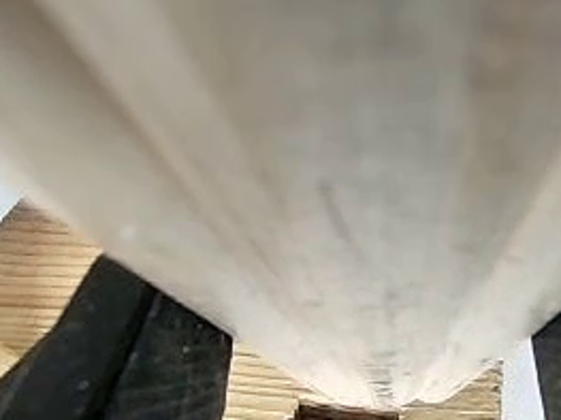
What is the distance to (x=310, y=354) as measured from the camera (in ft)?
0.263

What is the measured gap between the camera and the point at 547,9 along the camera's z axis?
4.3 cm

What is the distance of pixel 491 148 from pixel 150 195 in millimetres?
31

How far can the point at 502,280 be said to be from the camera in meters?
0.065

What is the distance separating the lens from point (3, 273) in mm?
185

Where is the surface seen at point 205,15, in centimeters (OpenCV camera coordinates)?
(-0.5, -1.4, 4.7)

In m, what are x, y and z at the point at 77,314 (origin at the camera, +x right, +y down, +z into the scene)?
(-0.021, 0.011, 0.071)

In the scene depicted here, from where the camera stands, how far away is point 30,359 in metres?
0.069

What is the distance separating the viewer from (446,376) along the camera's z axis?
8.3 cm

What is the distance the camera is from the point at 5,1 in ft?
0.161

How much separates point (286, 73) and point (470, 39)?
0.046ft

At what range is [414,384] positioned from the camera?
83mm

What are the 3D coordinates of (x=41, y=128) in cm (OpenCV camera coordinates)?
(-2.0, -0.7, 5.7)

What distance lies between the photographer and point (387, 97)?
50mm
